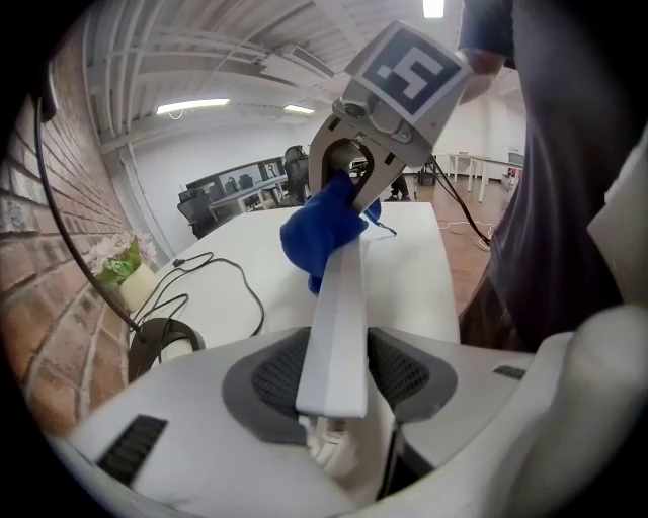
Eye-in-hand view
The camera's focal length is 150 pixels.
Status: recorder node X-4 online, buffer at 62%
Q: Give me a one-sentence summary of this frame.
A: A fisheye wrist view of a white table in an office, with a gripper device bearing a square black-and-white marker, a bunched blue cloth, loose black cables and a potted plant by a brick wall.
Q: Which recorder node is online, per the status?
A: Node X-4
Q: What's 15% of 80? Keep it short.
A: It's 12
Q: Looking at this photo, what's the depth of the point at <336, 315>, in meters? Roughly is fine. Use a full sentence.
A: The estimated depth of the point at <336, 315> from the camera is 0.10m.
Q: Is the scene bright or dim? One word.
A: Bright
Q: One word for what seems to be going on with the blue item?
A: Grasping
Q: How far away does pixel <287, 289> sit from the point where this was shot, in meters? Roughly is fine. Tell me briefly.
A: The distance from the camera to pixel <287, 289> is 0.20m.
